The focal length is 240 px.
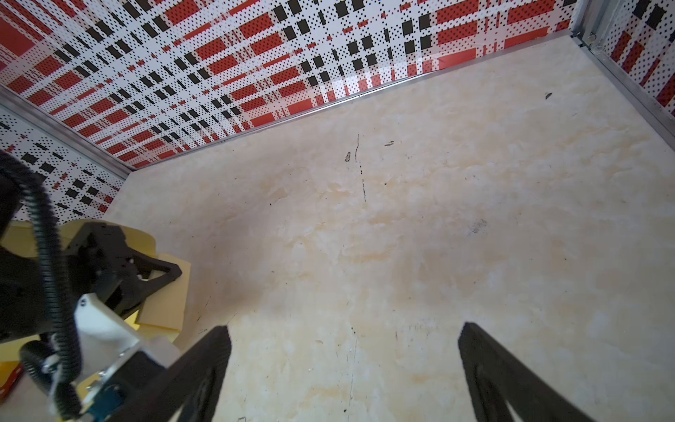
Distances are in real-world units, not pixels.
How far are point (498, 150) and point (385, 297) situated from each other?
24.7cm

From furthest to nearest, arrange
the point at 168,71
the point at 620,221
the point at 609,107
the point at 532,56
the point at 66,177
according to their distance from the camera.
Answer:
the point at 66,177
the point at 168,71
the point at 532,56
the point at 609,107
the point at 620,221

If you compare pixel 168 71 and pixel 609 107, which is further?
pixel 168 71

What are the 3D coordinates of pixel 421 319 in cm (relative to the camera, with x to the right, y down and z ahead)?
(9.0, 11.5, 26.1)

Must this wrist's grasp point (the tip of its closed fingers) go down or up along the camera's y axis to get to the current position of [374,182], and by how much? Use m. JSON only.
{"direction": "up", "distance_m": 0.088}

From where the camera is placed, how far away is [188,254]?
0.455 meters

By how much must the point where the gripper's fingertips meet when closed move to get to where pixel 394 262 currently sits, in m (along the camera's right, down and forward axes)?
(0.070, 0.015, 0.208)

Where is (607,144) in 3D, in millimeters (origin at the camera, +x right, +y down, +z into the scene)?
(320, -70, 282)

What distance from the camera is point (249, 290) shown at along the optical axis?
14.21 inches

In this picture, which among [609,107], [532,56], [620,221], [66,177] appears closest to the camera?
[620,221]

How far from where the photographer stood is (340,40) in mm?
480

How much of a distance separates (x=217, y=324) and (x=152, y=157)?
667 millimetres

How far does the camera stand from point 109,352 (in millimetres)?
195

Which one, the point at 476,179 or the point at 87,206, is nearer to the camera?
the point at 476,179

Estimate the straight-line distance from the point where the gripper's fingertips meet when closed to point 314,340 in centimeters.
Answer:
22.3

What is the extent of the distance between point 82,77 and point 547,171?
3.042ft

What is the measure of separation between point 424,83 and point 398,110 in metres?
0.078

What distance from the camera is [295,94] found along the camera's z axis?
0.583 metres

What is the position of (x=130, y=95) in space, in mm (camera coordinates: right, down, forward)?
(-525, -260, 589)

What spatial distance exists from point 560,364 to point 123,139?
1023 mm

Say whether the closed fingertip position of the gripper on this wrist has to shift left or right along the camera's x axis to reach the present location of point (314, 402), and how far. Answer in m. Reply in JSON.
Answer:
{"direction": "left", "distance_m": 0.029}

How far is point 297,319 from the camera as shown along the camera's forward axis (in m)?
0.312

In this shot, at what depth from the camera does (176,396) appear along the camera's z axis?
68 millimetres

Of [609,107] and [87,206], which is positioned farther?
[87,206]

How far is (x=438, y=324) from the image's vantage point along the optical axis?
25.3 cm

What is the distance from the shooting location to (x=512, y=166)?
0.311 metres

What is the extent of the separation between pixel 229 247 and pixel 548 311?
0.446m
